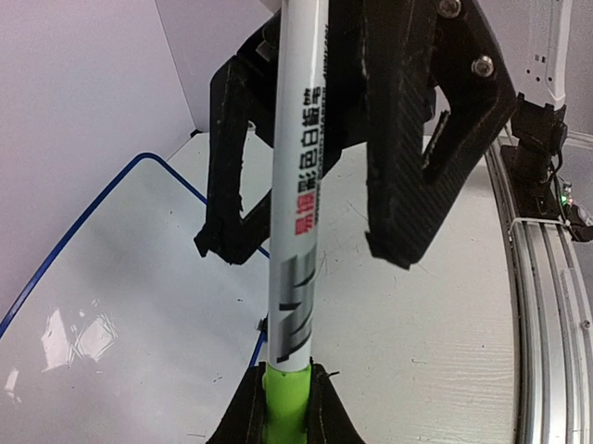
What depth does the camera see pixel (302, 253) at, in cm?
6.3 cm

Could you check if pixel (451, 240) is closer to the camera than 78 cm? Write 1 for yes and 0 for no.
1

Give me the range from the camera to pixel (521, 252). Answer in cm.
33.4 cm

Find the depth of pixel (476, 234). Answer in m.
0.385 m

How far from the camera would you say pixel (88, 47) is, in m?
0.504 m

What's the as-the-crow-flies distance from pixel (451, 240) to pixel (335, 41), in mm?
364 mm

